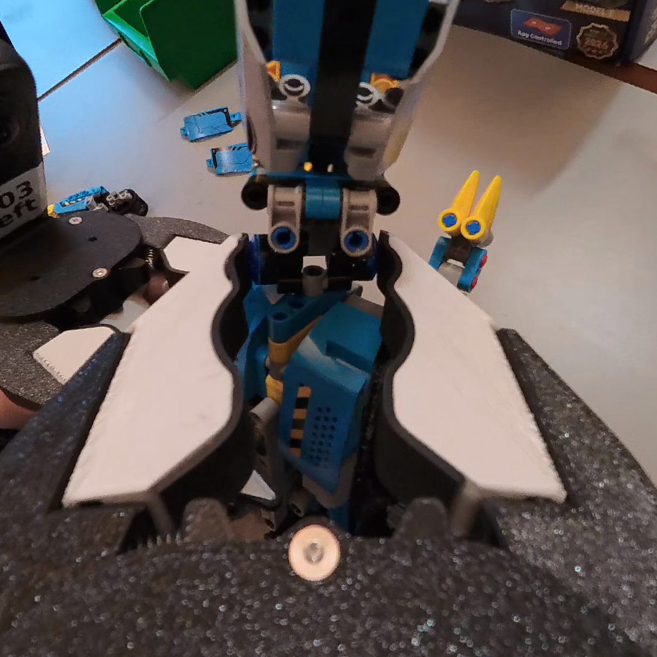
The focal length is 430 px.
need distance the surface at <173, 310> to the surface at <160, 96>
Answer in cm. Leave out the unit.
Answer: 51.4
Checking: how far is the surface at <173, 310> from my camera right now in cm? Leave out the unit.
Answer: 9.7
Who is nearer to the camera, the surface at <160, 96> or the surface at <583, 593>?
Answer: surface at <583, 593>
What's nearer the camera in this picture, the surface at <256, 243> or the surface at <125, 237>?
Answer: surface at <256, 243>
distance camera the surface at <598, 81>
Answer in cm. Leave out the unit.
Answer: 31.6
